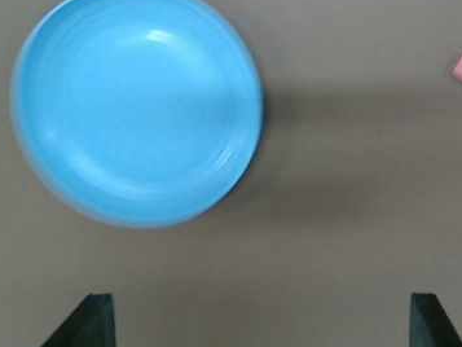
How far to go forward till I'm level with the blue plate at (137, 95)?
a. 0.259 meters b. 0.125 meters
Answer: a
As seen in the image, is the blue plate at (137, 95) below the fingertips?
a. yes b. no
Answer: b
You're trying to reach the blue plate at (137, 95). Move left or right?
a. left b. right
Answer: a
